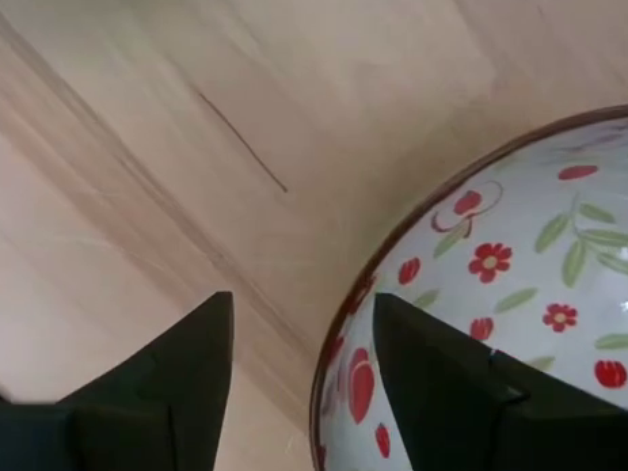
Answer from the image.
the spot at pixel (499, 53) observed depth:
5 in
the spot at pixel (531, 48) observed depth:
5 in
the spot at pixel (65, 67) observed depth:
4 in
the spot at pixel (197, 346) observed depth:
3 in
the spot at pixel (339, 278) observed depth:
6 in
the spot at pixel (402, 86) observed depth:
5 in
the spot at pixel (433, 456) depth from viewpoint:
3 in
